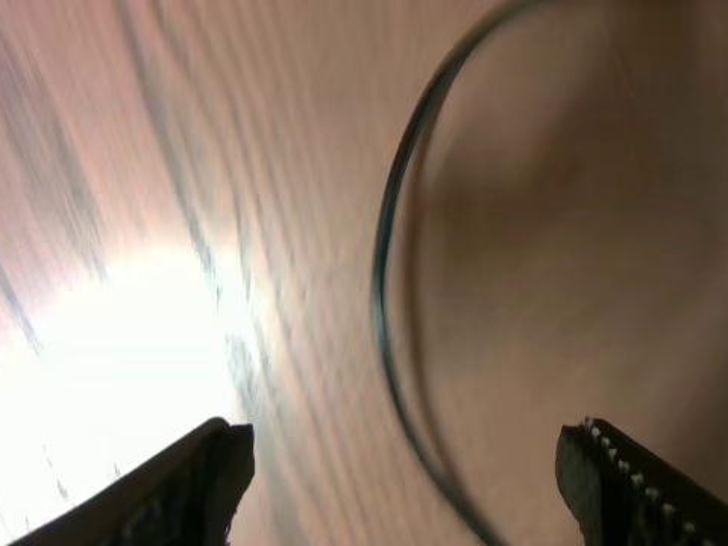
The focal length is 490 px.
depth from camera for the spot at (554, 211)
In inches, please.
7.2in

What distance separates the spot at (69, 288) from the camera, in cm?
18.7cm

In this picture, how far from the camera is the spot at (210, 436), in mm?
88mm

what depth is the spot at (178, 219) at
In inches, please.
7.2in

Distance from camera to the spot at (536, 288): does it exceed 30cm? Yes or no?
no

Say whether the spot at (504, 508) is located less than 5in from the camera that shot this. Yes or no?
no

